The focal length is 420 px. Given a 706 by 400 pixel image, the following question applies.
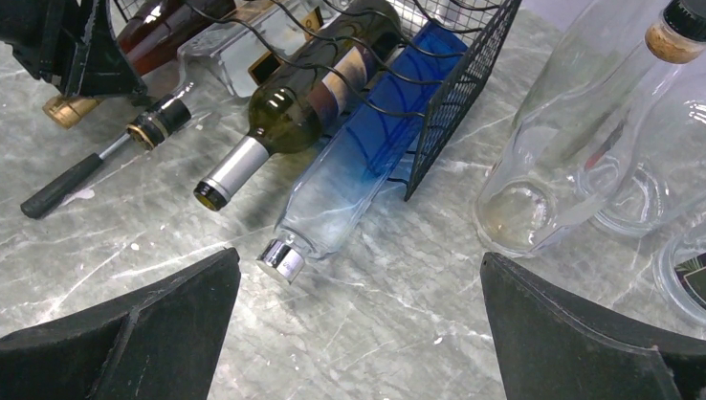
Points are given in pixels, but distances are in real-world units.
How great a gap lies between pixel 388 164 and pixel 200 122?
0.736 ft

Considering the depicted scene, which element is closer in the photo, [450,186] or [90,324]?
[90,324]

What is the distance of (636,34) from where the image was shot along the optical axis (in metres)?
0.30

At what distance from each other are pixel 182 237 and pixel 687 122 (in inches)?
17.45

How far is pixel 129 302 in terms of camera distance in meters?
0.10

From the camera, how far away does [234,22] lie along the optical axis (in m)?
0.42

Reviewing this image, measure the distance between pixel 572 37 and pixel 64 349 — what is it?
1.325 feet

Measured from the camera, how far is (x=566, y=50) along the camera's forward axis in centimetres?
35.9

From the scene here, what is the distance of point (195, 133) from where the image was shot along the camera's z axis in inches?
17.87

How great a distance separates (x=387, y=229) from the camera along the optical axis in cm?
40.9

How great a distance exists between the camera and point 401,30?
0.46 metres

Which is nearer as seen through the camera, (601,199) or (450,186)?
(601,199)

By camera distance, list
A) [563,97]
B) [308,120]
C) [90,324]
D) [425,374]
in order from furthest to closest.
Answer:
[308,120] → [425,374] → [563,97] → [90,324]

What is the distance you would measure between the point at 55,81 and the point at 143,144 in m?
0.09

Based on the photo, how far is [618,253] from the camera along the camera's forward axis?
407 mm

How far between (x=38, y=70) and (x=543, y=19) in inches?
22.85

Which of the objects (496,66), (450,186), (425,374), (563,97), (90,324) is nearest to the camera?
(90,324)

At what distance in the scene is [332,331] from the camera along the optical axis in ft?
1.19

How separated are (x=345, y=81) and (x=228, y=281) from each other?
0.30 m

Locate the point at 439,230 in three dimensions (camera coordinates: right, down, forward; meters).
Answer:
(0.087, 0.030, 0.411)

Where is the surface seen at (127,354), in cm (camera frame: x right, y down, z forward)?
(-4.6, 3.2, 8.6)

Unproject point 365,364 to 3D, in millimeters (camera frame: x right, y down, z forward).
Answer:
(11, 140, 351)

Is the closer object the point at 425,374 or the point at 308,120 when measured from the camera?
the point at 425,374
